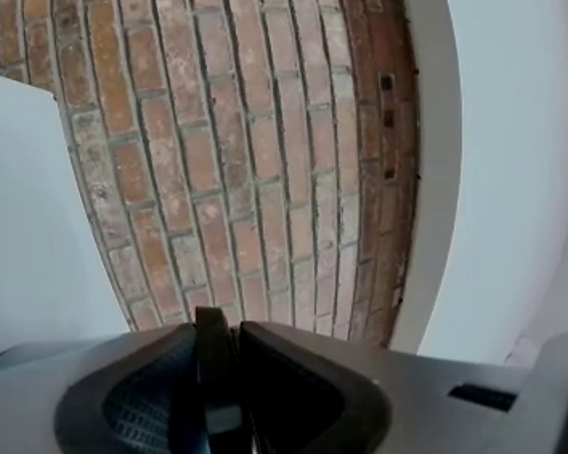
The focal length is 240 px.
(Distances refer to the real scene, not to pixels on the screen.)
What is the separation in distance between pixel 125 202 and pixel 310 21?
469 millimetres

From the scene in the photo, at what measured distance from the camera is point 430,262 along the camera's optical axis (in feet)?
1.827

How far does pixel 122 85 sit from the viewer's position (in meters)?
0.281

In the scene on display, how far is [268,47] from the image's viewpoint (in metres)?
0.354

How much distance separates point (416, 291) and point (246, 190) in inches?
20.00

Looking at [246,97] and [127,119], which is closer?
[127,119]

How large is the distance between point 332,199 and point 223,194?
0.226 metres

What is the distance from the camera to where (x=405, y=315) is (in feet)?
2.206

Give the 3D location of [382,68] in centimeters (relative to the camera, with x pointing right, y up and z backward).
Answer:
(22.3, 32.2, -45.4)

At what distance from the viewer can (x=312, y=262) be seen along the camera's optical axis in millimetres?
541

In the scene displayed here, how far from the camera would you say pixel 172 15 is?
27.3 centimetres

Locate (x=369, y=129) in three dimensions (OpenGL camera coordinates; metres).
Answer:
(0.184, 0.197, -0.487)

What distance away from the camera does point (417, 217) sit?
580mm

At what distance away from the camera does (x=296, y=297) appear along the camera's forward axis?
561 millimetres

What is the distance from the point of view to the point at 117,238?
35.7 centimetres

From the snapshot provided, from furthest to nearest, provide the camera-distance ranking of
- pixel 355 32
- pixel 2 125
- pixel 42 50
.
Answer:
pixel 355 32 > pixel 42 50 > pixel 2 125

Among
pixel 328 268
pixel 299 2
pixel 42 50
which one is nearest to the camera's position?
pixel 42 50

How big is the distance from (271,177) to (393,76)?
355mm

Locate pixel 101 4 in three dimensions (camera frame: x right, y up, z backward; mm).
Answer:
(-263, 357, -216)

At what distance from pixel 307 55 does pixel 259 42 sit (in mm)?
93

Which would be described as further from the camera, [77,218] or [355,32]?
[355,32]

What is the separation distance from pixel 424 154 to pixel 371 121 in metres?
0.146
